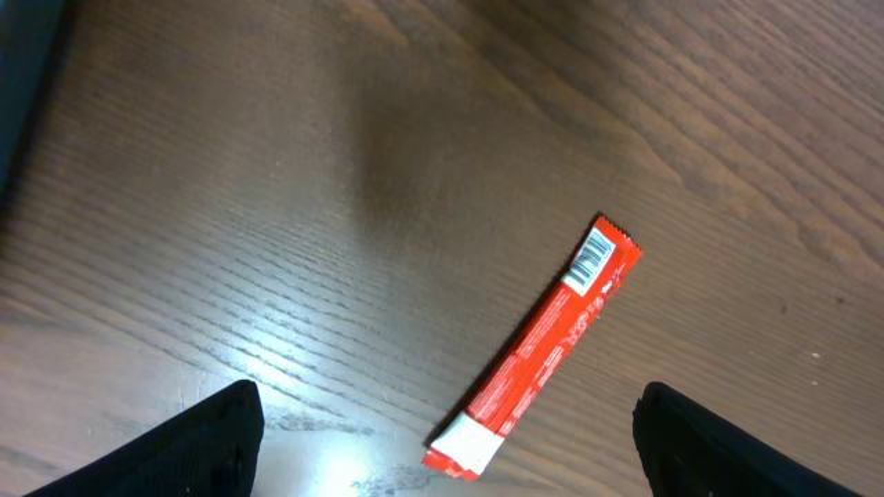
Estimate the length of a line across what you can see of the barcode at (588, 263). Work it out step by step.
Actual size ≈ 3.2 cm
Opposite edges: (573, 289), (604, 237)
Size in pixels = √((604 - 573)² + (289 - 237)²) = 61 px
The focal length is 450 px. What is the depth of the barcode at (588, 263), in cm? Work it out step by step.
Depth = focal length × actual size / size in pixels = 450 × 3.2 / 61 = 23.6 cm
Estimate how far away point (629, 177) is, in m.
0.236
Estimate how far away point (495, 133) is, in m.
0.223
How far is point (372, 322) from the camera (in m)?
0.225
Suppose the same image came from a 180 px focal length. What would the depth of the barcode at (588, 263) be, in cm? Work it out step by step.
Depth = focal length × actual size / size in pixels = 180 × 3.2 / 61 = 9.4 cm
